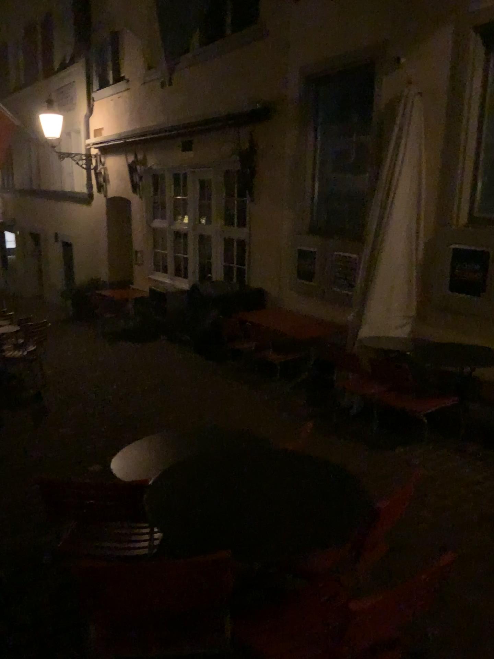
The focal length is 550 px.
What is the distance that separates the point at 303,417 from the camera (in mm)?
4910

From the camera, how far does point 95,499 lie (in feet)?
6.87

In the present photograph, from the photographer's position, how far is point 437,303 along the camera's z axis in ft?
16.0

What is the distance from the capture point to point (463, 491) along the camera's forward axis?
347 centimetres

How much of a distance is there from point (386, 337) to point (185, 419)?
197cm

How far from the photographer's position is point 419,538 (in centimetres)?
302

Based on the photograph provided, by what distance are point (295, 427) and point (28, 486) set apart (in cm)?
215

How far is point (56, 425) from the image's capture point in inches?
193

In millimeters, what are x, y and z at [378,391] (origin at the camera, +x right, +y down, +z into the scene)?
(1012, 528, 4207)

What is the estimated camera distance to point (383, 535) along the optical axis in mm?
1957

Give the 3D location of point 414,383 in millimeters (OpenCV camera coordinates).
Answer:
(1418, 516, 4633)

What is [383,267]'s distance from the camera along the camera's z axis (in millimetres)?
4941

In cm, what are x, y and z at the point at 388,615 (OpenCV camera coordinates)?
(38, 77, 145)

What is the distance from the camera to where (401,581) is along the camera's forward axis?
8.51ft
